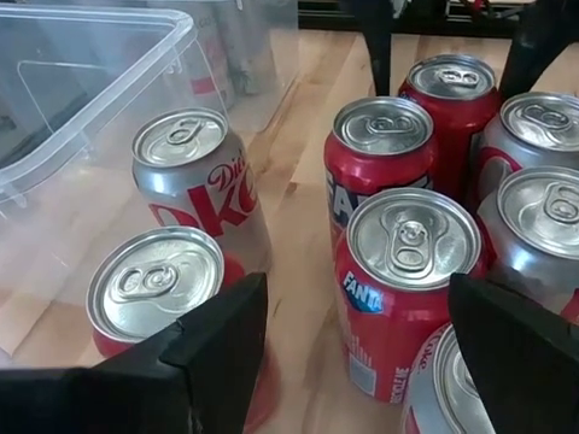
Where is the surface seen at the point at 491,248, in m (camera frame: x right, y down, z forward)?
(0.087, 0.014, 0.160)

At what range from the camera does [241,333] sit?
0.271 ft

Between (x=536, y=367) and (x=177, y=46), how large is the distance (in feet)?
0.828

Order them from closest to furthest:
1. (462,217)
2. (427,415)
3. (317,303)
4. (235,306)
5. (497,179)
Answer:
(235,306)
(427,415)
(462,217)
(497,179)
(317,303)

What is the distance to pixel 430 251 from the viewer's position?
0.152m

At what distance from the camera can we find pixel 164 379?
5.4 centimetres

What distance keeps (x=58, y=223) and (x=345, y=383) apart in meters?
0.190

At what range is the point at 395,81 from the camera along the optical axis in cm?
46.1

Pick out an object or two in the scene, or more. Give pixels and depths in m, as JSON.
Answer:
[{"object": "red can", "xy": [403, 258], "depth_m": 0.151}]

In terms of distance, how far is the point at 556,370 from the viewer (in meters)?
0.060

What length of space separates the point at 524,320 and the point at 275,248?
24.7cm

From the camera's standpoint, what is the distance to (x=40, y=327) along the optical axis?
29.1 centimetres

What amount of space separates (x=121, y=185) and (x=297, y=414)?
6.93 inches

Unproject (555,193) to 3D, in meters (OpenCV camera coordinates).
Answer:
(0.116, -0.010, 0.160)

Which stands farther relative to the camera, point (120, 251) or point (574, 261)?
point (120, 251)

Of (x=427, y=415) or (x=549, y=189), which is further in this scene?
(x=549, y=189)

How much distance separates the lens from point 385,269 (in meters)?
0.149

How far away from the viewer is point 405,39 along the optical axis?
0.531 metres
